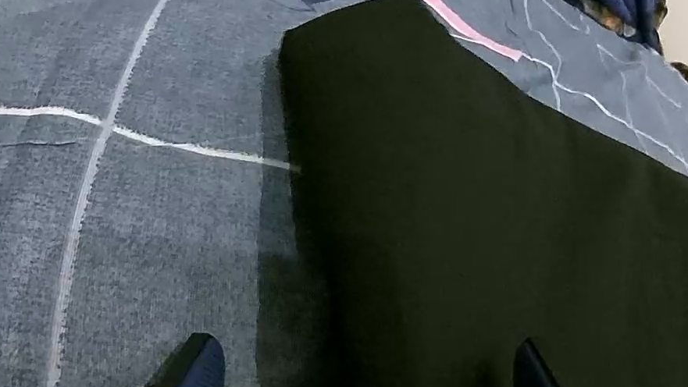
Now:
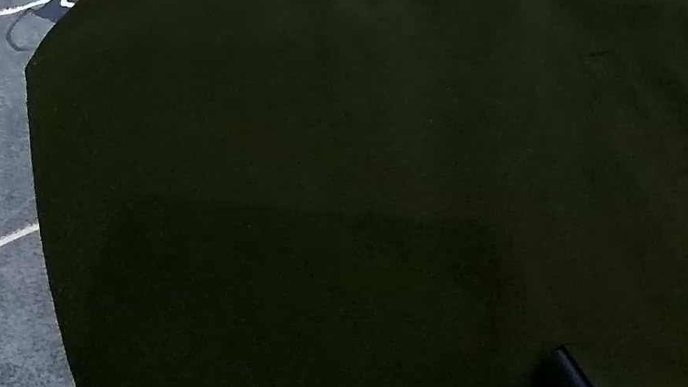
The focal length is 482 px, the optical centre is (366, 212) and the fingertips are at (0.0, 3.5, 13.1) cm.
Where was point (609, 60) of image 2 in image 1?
[662, 241]
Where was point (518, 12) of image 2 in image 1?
[624, 183]
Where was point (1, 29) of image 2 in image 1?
out of view
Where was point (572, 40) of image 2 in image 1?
[647, 218]
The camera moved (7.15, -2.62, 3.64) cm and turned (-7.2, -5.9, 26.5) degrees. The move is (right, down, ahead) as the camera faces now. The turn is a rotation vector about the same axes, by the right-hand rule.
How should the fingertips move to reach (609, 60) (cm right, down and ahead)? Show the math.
Same point in image 1: (662, 241)
Lens distortion: too large to triangulate
Estimated depth ≈ 15.8 cm
Right of the camera ≈ 9.1 cm
Down from the camera ≈ -5.7 cm
Offset = (right, down, depth) - fingertips = (9.1, -5.7, 15.8) - (0.0, 3.5, 13.1) = (9.1, -9.2, 2.7) cm
Would closing now pinch that exact spot? no
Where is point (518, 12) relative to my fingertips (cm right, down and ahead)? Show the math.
Same point in image 1: (624, 183)
Lens distortion: too large to triangulate
Estimated depth ≈ 16.0 cm
Right of the camera ≈ 5.6 cm
Down from the camera ≈ -7.4 cm
Offset = (right, down, depth) - fingertips = (5.6, -7.4, 16.0) - (0.0, 3.5, 13.1) = (5.6, -10.9, 2.9) cm
Would closing now pinch that exact spot? no
